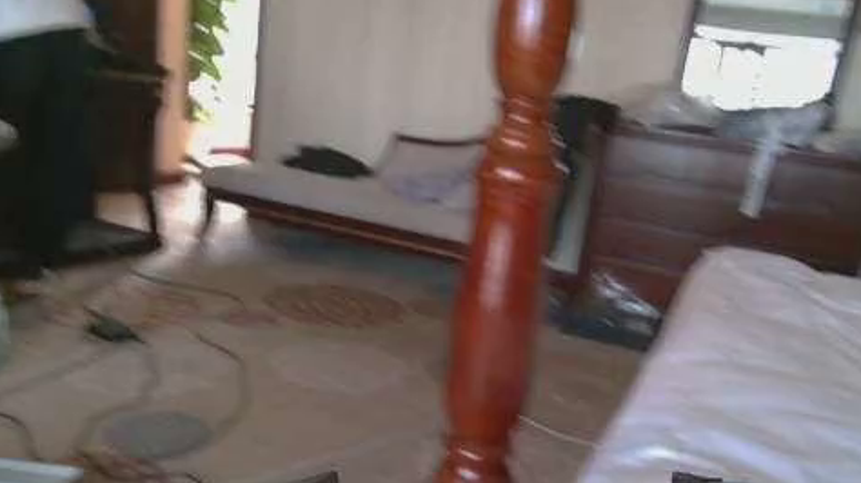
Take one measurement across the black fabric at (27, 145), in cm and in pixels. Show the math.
True size ~ 78.0 cm
Endpoints: (26, 37), (29, 255)
Apparent size = sqrt((29 - 26)**2 + (255 - 37)**2) = 218 px
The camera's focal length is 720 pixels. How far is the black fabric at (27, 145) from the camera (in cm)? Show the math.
Depth = focal length * true size / apparent size = 720 * 78.0 / 218 = 257.6 cm
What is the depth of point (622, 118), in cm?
309.4
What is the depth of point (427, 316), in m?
2.935
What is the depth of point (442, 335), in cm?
276.2
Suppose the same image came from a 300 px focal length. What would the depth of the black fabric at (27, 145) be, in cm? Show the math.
Depth = focal length * true size / apparent size = 300 * 78.0 / 218 = 107.3 cm
